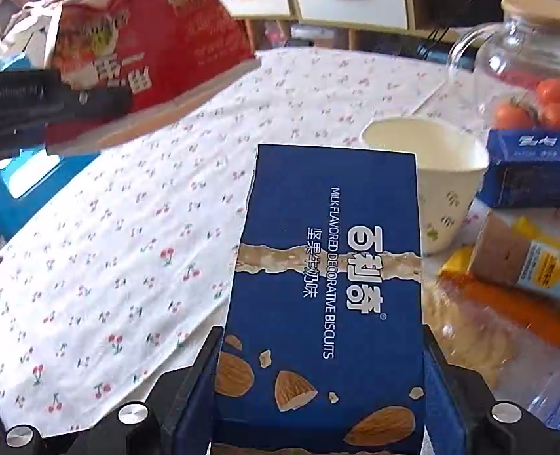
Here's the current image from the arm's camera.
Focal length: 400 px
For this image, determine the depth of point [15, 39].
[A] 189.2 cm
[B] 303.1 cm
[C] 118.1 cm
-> [A] 189.2 cm
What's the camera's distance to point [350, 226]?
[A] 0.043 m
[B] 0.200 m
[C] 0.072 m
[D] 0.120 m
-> [D] 0.120 m
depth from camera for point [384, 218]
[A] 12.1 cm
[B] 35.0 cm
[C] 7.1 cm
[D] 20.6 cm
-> [A] 12.1 cm
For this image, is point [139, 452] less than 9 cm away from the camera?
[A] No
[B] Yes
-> [B] Yes
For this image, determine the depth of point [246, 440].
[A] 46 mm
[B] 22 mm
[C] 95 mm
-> [C] 95 mm
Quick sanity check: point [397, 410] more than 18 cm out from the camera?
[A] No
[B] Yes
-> [A] No
